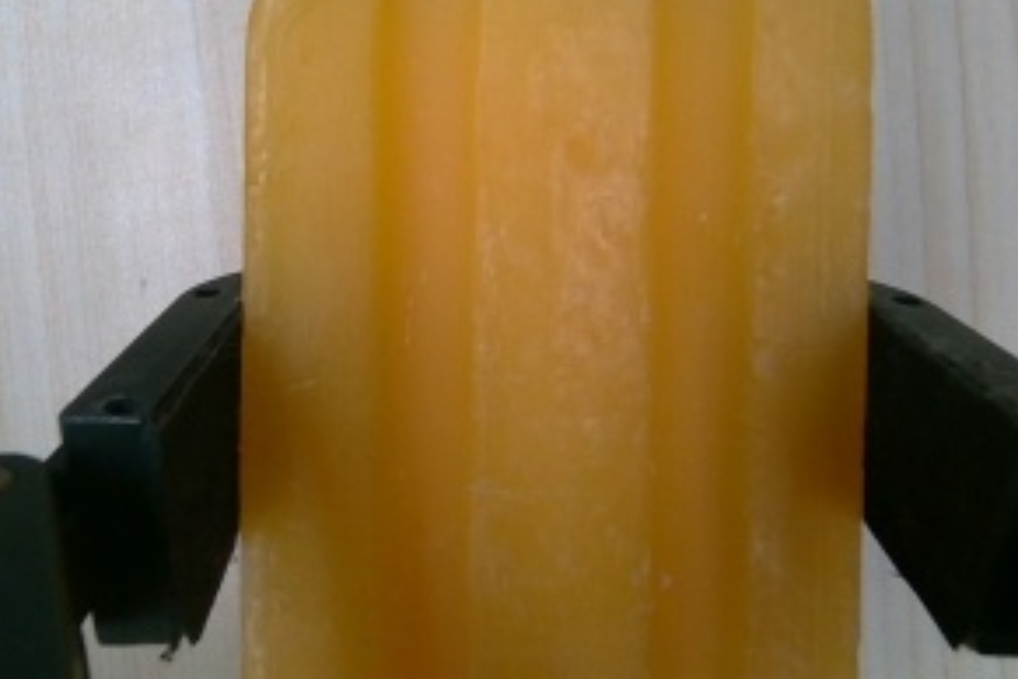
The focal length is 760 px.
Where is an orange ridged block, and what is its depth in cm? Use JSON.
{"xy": [561, 190], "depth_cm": 7.3}
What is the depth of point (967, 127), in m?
0.170
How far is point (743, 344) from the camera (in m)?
0.076
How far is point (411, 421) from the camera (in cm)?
7.7
